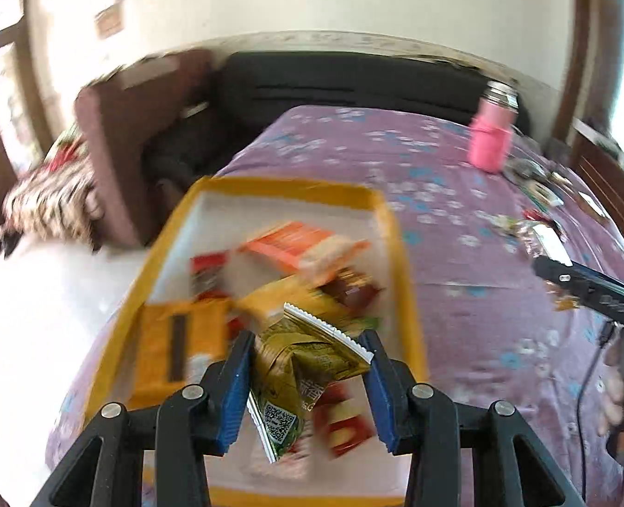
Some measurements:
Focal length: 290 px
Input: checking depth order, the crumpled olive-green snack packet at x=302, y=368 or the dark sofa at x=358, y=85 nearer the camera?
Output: the crumpled olive-green snack packet
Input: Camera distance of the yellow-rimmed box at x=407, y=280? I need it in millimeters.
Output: 229 millimeters
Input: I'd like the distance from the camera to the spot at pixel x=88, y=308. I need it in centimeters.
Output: 109.5 centimeters
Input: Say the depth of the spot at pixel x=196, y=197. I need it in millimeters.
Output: 314 millimeters
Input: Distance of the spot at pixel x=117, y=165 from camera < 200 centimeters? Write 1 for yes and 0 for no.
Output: 1
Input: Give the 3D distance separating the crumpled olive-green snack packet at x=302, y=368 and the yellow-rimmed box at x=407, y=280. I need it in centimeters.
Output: 15.6 centimeters
